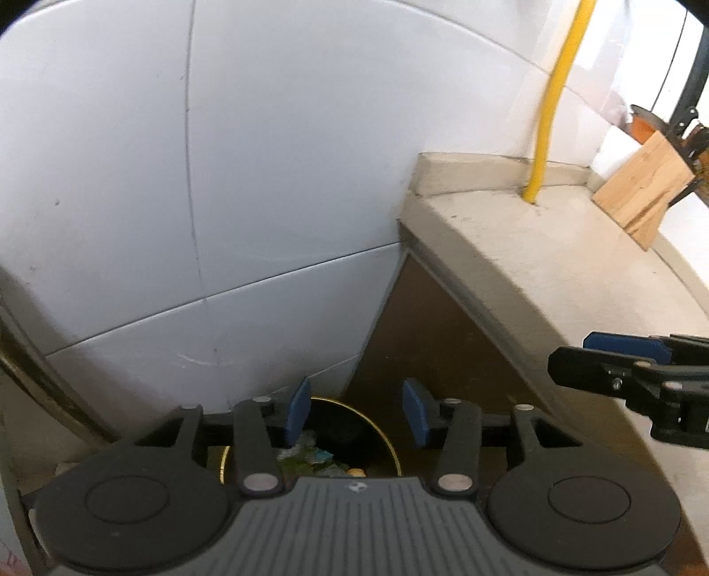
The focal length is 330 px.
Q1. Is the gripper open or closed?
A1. The gripper is open.

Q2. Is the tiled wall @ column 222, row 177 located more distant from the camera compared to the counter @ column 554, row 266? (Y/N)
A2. N

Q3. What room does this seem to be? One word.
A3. Kitchen

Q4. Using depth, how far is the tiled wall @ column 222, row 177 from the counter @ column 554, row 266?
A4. 12 in

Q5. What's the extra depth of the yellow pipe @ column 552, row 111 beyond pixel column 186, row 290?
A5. 2 in

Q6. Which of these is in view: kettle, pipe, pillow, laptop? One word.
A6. Pipe

